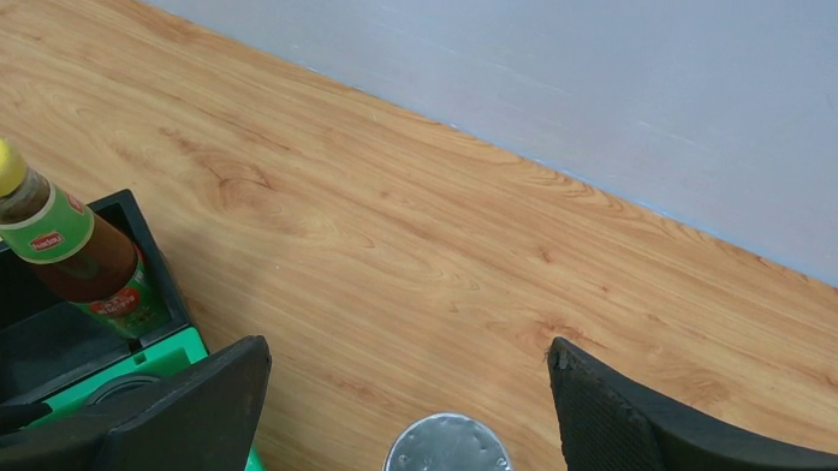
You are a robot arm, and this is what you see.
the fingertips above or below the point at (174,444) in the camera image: above
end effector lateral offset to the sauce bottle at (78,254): left by 0.19 meters
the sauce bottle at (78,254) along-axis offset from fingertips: 0.11 meters
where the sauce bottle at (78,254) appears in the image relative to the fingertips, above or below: above
